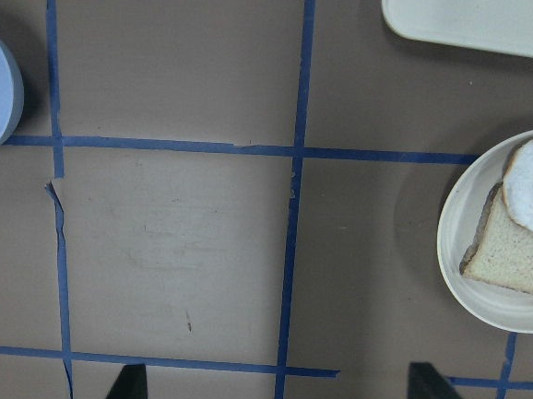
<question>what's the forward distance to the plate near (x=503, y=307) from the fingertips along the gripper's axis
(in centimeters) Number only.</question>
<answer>27.1</answer>
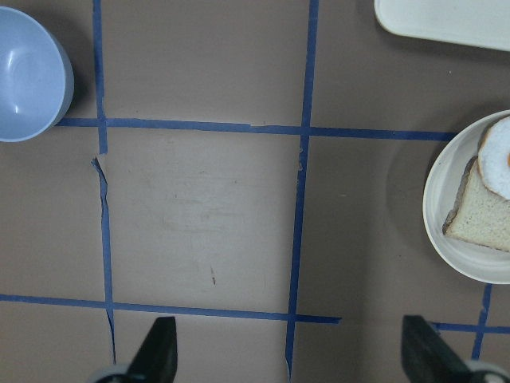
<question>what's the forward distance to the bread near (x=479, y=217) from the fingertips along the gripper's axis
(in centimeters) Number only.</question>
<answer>26.2</answer>
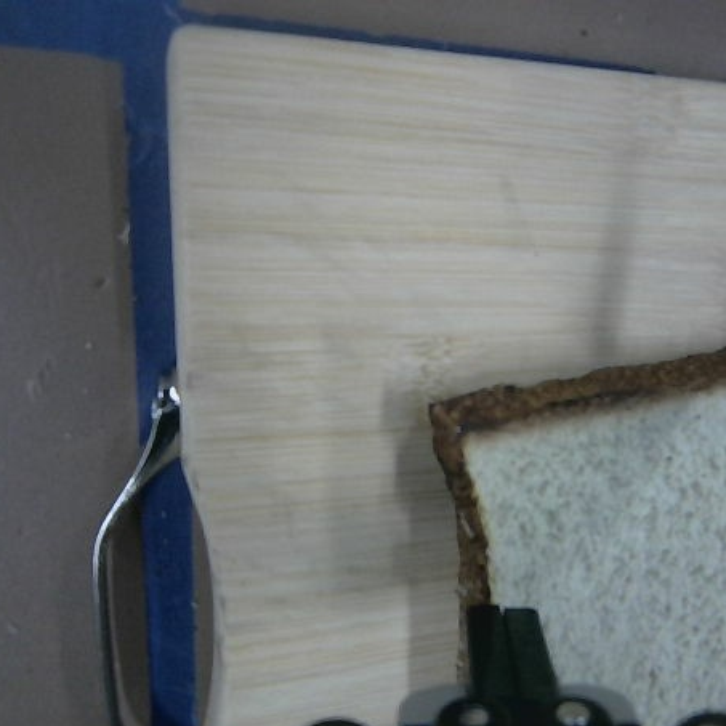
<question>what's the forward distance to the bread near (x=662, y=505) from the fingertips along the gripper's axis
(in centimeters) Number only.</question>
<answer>1.1</answer>
